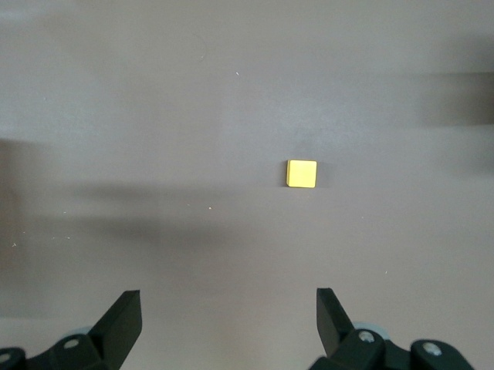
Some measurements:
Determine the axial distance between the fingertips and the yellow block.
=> 15.8in
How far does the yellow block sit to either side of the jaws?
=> right: 4.4in
